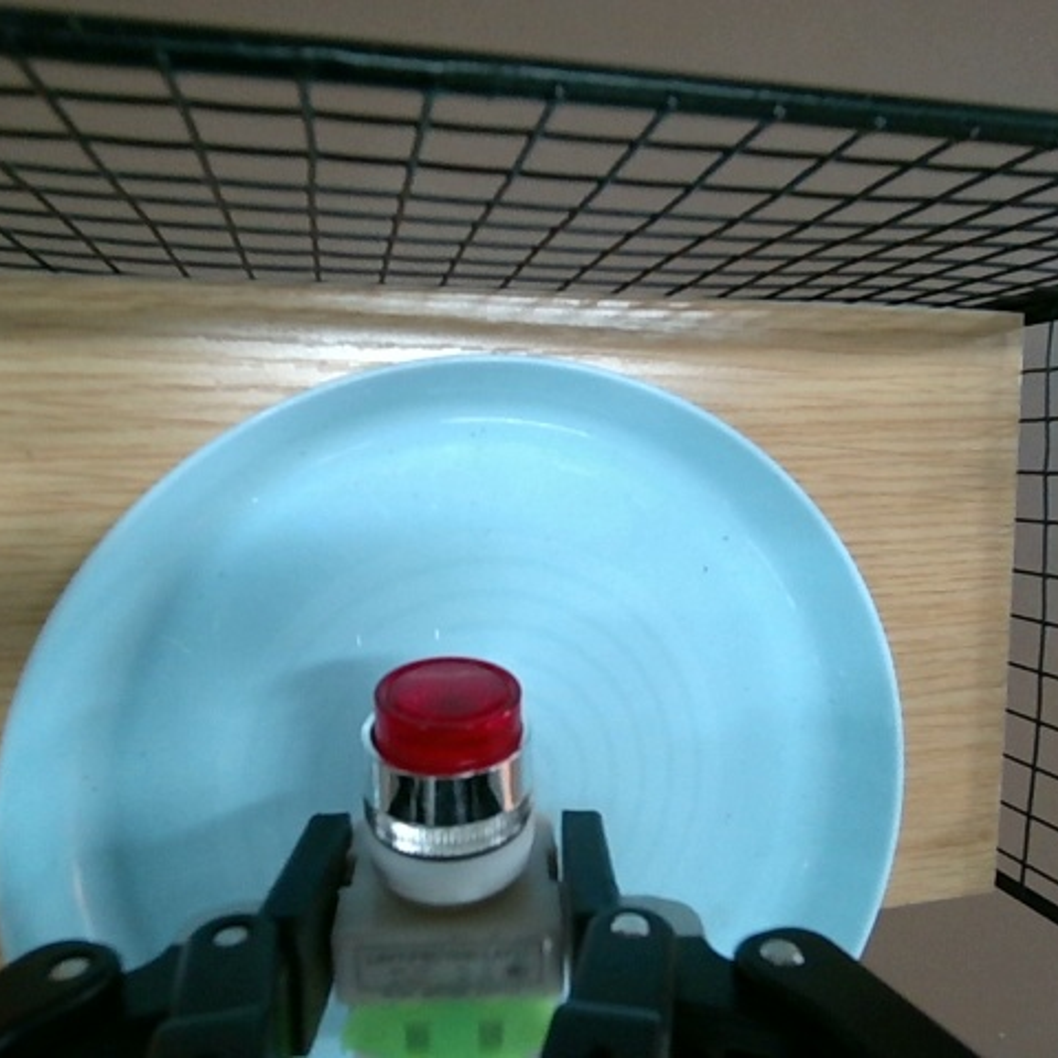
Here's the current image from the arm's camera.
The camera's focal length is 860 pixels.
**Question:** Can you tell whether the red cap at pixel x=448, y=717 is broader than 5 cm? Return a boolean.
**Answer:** False

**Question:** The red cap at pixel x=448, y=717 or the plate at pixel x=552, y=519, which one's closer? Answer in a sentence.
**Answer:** The red cap is closer to the camera.

